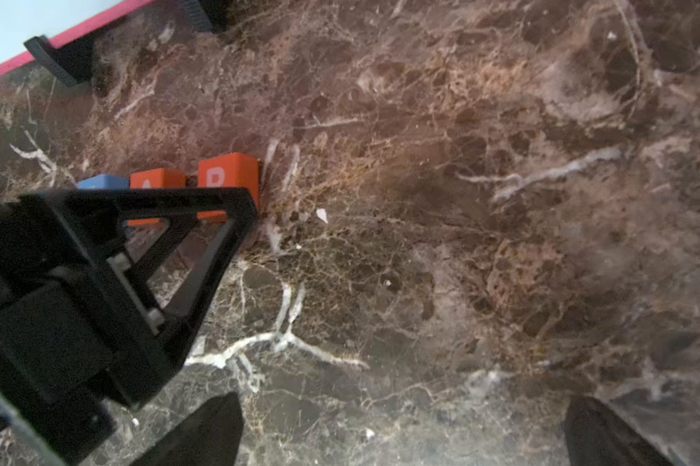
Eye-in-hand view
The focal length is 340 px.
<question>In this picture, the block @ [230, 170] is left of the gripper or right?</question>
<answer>left</answer>
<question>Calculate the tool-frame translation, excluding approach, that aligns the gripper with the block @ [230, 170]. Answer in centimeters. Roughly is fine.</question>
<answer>9 left; 3 up</answer>
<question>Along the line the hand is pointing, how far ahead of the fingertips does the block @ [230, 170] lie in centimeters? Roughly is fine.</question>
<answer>11</answer>
